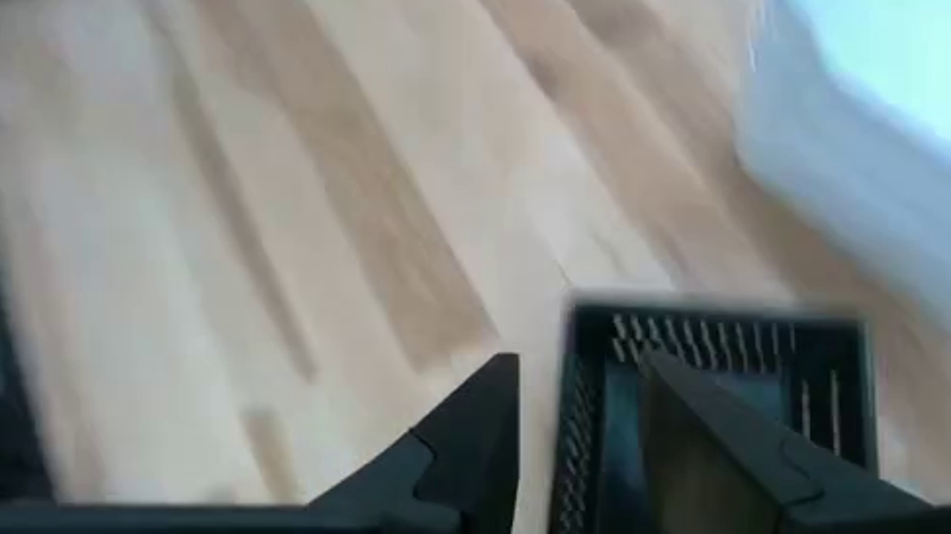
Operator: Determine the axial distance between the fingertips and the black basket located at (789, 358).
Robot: 12.5 cm in the pointing direction.
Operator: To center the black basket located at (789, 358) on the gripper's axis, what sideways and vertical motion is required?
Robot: It's 9.7 cm right and 6.4 cm down.
